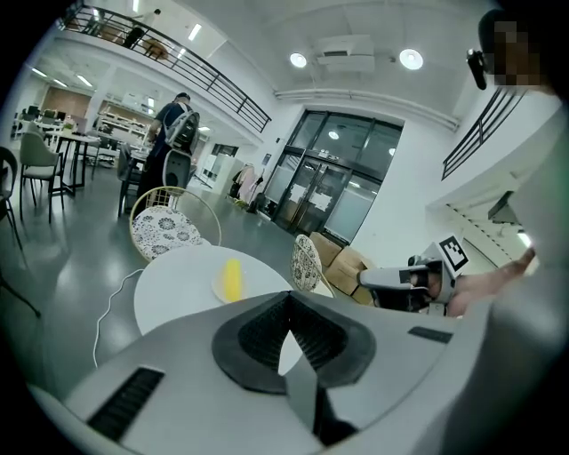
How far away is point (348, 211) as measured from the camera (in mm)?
3524

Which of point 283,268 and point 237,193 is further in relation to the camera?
point 237,193

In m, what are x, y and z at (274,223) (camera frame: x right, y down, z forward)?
(-0.419, -0.118, 4.502)

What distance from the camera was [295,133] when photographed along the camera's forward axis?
4.479m

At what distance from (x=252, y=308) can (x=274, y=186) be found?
4.864 metres

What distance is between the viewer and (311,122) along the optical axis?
4262mm

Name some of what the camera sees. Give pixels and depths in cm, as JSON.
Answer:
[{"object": "corn", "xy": [231, 278], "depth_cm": 36.7}]

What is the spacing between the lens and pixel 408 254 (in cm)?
237.3

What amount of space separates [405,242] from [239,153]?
638.1 cm

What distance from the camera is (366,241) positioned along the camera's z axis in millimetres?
2951

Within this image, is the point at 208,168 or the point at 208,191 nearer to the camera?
the point at 208,191

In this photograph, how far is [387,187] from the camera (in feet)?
9.065

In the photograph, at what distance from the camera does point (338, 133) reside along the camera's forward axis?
3816 mm

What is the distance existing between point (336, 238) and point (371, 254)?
102.2 cm

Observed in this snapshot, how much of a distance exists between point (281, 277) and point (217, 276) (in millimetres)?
265

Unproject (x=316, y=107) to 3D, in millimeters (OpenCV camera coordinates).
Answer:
(1057, -4337, 3844)

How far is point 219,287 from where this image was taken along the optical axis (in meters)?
0.354

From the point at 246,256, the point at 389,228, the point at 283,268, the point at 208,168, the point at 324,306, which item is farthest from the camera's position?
the point at 208,168
